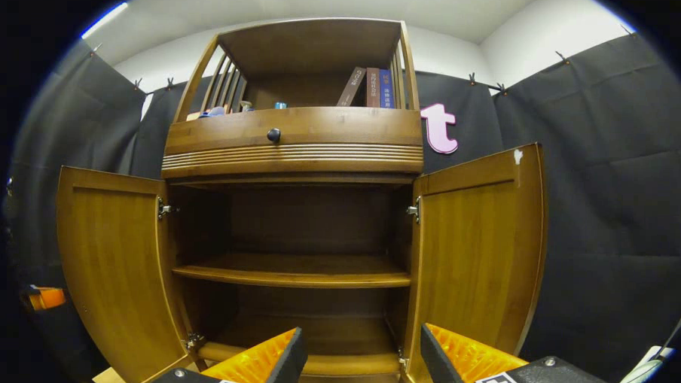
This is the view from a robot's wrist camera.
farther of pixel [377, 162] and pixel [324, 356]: Pixel [324, 356]
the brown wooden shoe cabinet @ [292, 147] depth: 44.3 cm
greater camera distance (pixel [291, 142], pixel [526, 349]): Pixel [526, 349]
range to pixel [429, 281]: 36.7 cm
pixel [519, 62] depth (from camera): 147.4 cm
